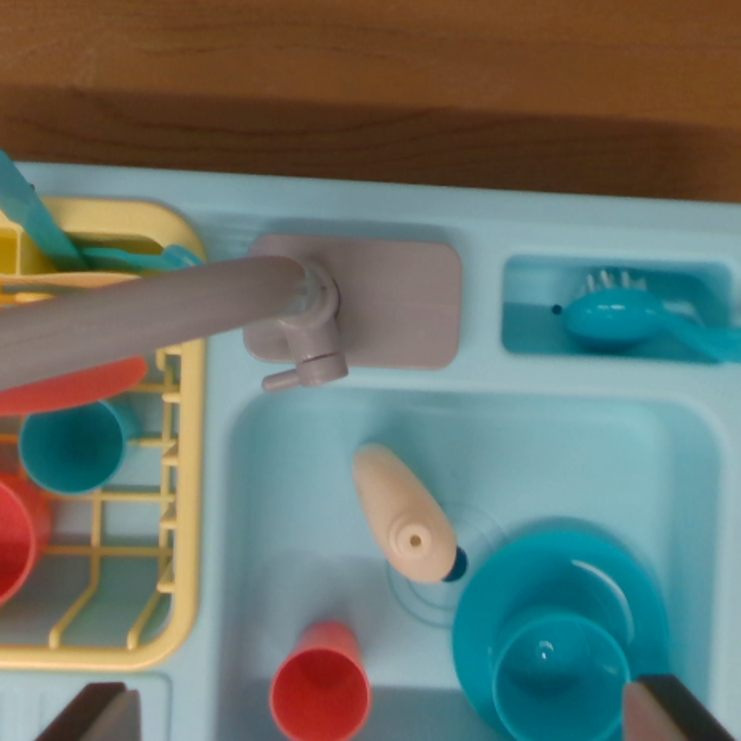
Quick check: the detergent near [399, 511] wider than 1.8 cm? Return a boolean.
Answer: true
In this picture, how far from the camera is the plate near [490, 601] in centimetres? A rough figure will do.
Answer: 43 cm
Could you estimate how far the glossy pale-blue plastic toy sink near [738, 457] is from the camera in centimetres? A rough figure will do.
Answer: 39 cm
